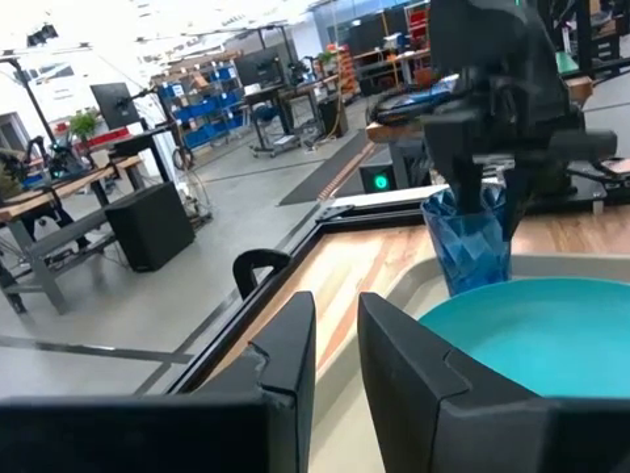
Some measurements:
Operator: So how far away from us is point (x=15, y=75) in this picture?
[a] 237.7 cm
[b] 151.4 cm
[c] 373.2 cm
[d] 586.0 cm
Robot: [c]
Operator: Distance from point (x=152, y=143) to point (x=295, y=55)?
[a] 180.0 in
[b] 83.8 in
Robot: [b]
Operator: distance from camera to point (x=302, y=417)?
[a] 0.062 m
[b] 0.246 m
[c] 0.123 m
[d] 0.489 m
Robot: [a]
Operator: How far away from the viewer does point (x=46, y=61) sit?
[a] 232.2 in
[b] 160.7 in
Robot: [b]
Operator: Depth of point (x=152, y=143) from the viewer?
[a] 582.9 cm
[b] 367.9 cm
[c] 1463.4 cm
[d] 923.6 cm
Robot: [b]
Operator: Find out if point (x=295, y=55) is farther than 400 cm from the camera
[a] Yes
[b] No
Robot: [a]
